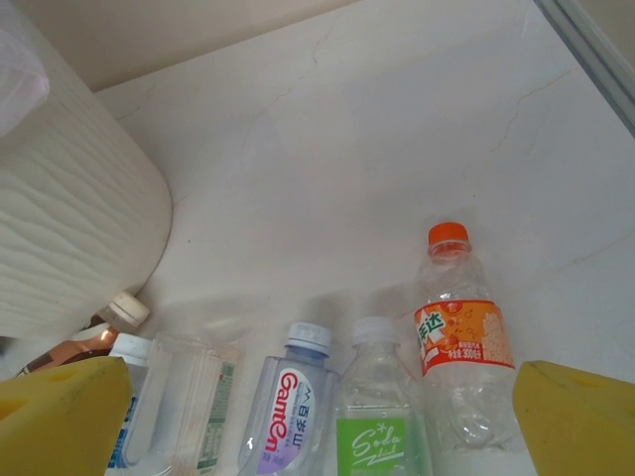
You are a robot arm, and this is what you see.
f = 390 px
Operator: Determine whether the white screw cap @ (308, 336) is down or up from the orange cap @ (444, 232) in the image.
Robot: down
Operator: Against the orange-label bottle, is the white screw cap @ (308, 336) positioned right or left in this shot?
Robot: left
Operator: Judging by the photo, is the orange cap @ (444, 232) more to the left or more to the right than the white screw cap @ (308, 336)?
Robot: right
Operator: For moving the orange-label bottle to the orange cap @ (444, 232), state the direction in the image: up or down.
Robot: up
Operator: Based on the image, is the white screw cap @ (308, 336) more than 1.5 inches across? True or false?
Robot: false
